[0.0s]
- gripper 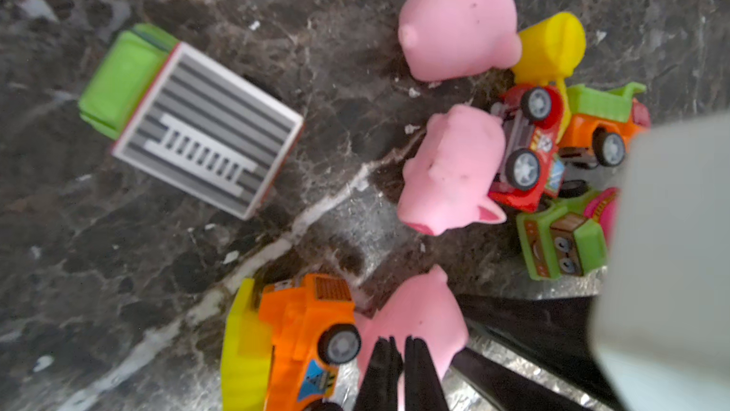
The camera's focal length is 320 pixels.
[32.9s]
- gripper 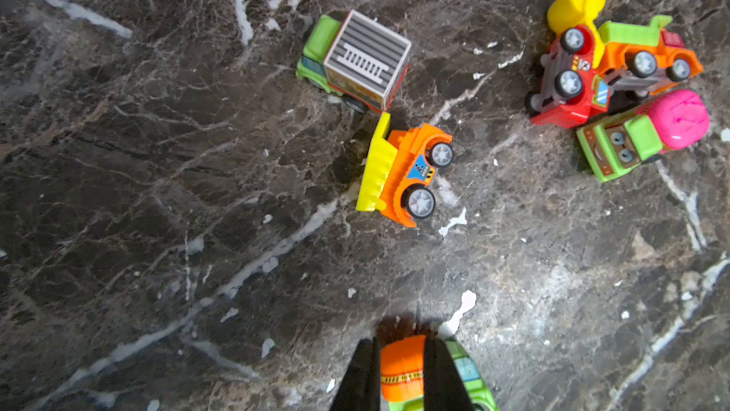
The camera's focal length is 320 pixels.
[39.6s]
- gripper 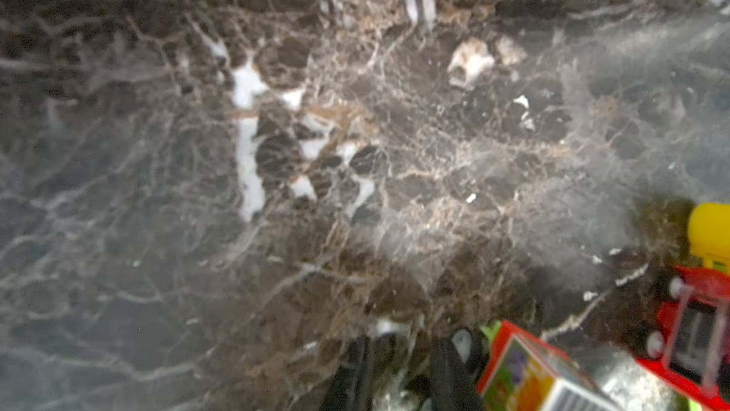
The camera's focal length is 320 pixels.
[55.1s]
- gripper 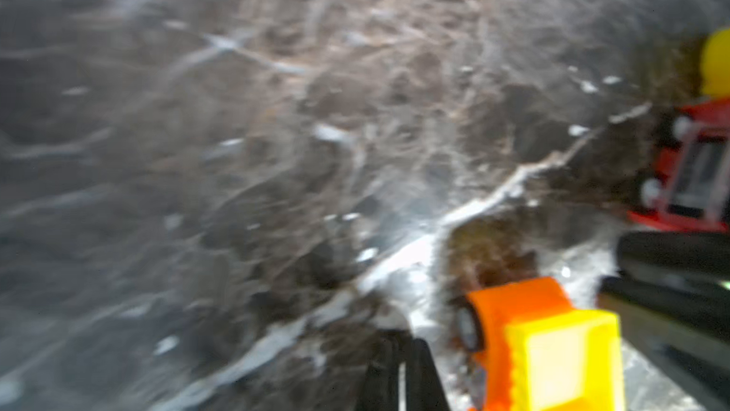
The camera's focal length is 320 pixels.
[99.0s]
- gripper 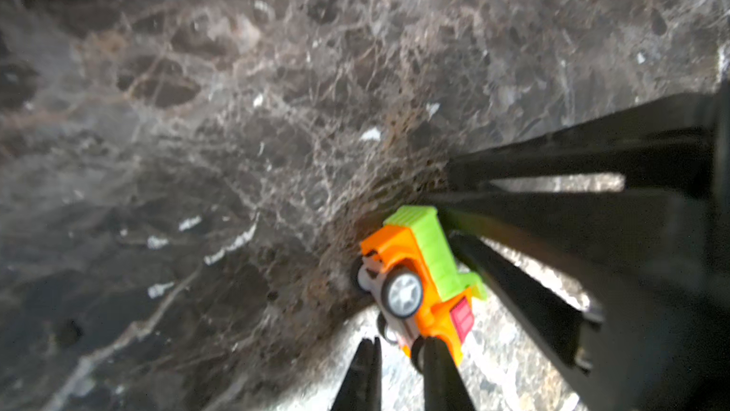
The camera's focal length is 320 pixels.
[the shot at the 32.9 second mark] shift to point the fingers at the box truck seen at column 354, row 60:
left by 0.02 meters, up by 0.07 meters
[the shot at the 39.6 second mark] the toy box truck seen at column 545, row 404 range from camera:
0.07 meters
